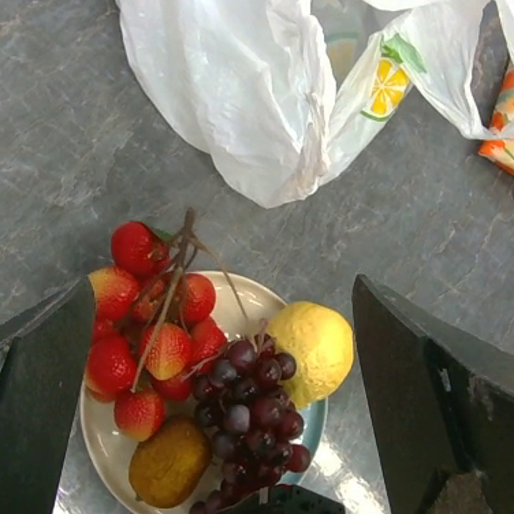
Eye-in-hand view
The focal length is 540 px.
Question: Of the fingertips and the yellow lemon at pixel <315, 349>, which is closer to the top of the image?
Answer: The fingertips are nearer the top of the image than the yellow lemon at pixel <315, 349>.

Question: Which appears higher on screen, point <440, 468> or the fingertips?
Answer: In the 2D image, the fingertips appear higher than point <440, 468>.

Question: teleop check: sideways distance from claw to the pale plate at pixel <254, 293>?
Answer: My estimate is 1.0 in right.

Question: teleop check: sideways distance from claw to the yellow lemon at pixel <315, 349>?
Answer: My estimate is 2.7 in right.

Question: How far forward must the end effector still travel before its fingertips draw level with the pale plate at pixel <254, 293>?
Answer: 7.0 in.

